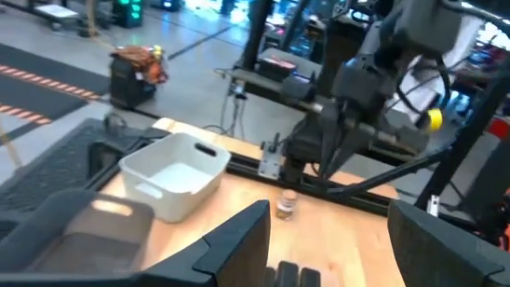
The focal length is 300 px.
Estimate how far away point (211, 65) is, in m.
3.75
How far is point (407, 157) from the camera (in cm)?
102.8
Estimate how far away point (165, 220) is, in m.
0.55
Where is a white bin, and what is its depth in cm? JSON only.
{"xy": [172, 170], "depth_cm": 67.6}
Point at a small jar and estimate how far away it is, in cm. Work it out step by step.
Location: (288, 198)
Edges: (282, 219), (289, 189)
Size in pixels = √((289 − 282)² + (219 − 189)²) = 31 px
Physical size ≈ 6.8 cm
Depth = focal length × physical size / size in pixels = 300 × 6.8 / 31 = 65.8 cm
